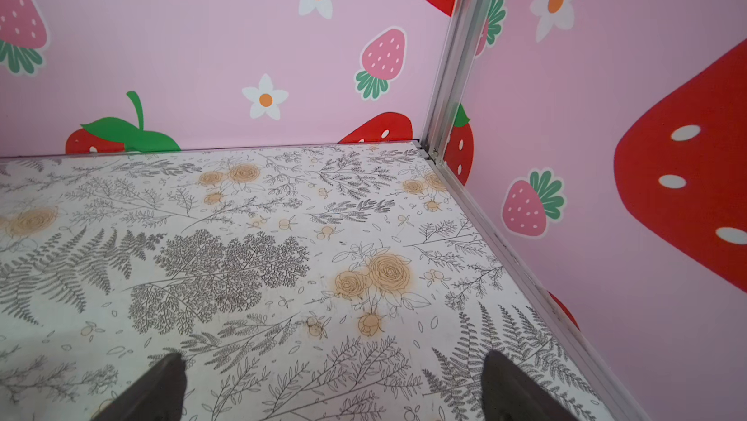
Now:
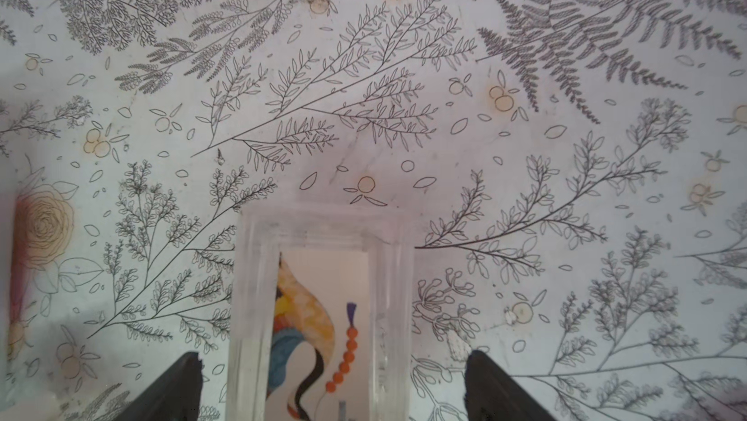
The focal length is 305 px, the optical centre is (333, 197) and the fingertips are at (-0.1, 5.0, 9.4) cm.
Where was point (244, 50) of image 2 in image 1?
[255, 353]
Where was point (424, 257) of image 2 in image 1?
out of view
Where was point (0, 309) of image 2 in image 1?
out of view
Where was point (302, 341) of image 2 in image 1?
out of view
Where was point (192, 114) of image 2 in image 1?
[199, 400]
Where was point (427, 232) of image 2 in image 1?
out of view
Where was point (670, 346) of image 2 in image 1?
out of view
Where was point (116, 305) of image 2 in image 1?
out of view
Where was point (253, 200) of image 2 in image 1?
out of view
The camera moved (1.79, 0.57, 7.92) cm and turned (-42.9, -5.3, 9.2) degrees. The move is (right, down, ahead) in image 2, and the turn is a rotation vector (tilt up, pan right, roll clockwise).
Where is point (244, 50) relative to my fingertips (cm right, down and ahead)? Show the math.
In image 1: (255, 353)
Lens distortion: small, but non-square pixels can throw off triangulation
Depth ≈ 16.9 cm
Right of the camera ≈ -4.9 cm
Down from the camera ≈ -7.6 cm
Offset = (right, down, depth) - fingertips = (-4.9, -7.6, 16.9) - (-0.1, 5.0, 9.4) = (-4.8, -12.6, 7.5) cm
Would the fingertips close on that exact spot? no
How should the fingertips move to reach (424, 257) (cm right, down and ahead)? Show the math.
In image 1: out of view, so can't triangulate
Depth ≈ 14.6 cm
Right of the camera ≈ 4.4 cm
Down from the camera ≈ 2.7 cm
Offset = (right, down, depth) - fingertips = (4.4, 2.7, 14.6) - (-0.1, 5.0, 9.4) = (4.5, -2.3, 5.2) cm
Would the fingertips close on that exact spot? no
